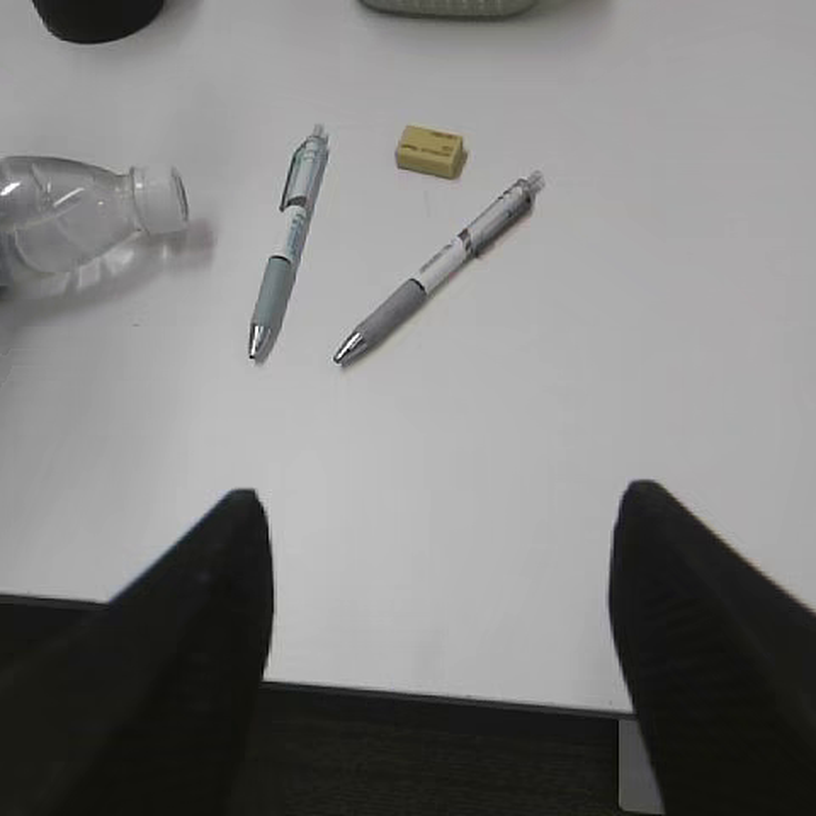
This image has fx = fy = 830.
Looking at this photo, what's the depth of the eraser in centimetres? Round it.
43
